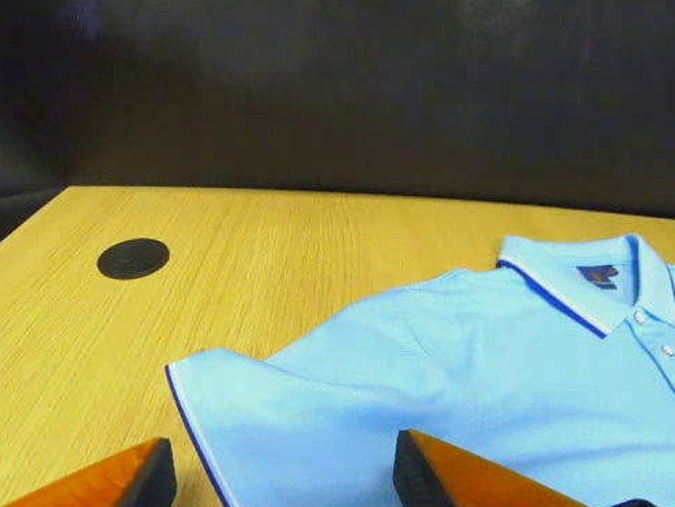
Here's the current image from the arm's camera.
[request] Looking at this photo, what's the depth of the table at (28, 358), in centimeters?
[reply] The table at (28, 358) sits about 18.6 centimeters away.
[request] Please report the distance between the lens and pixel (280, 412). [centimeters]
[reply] Roughly 16.8 centimeters.
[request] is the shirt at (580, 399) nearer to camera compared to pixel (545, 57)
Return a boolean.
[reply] true
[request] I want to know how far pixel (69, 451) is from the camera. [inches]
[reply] Close to 5.6 inches.
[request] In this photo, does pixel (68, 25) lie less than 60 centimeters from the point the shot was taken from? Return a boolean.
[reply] true
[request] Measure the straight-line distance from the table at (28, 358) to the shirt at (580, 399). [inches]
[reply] Approximately 11.4 inches.
